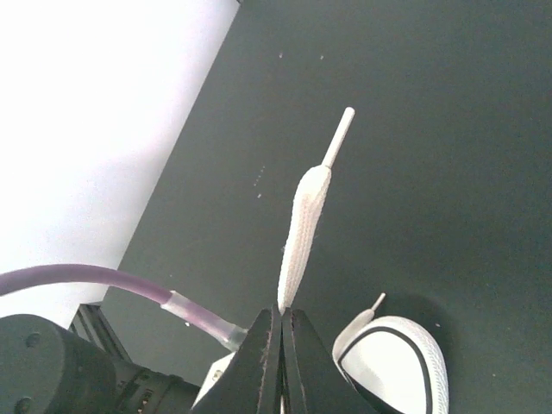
[request] Find the distance between the spot at (409, 17) and the camera. Measure in meters.
[reply] 0.378 m.
[request] what's the real distance the spot at (103, 245) to the spot at (180, 171)
Measure in meters.
[reply] 0.243 m.
[request] Which is at less depth: the spot at (135, 220) or the spot at (244, 96)?
[reply] The spot at (244, 96).
[request] Can you tell how far the spot at (69, 38) is from the camera? Measure in meters.
[reply] 0.545 m.
[request] Tell me the distance between the spot at (180, 139) and the spot at (135, 220). Measure in meters.
[reply] 0.208 m.
[request] I need to know: is the spot at (180, 171) over 0.5 m from the camera?
[reply] Yes.
[request] How far from the camera would you say the spot at (103, 245) is? Measure in meters.
[reply] 0.682 m.
